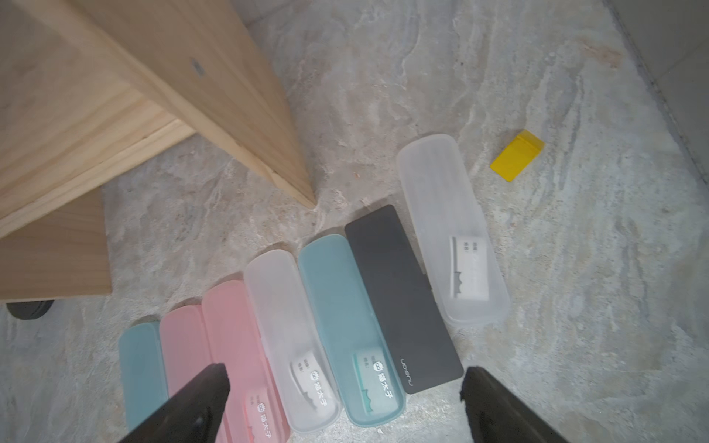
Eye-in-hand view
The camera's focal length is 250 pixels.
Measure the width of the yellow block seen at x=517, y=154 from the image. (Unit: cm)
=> 3.0 centimetres
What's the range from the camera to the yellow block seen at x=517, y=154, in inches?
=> 11.3 inches
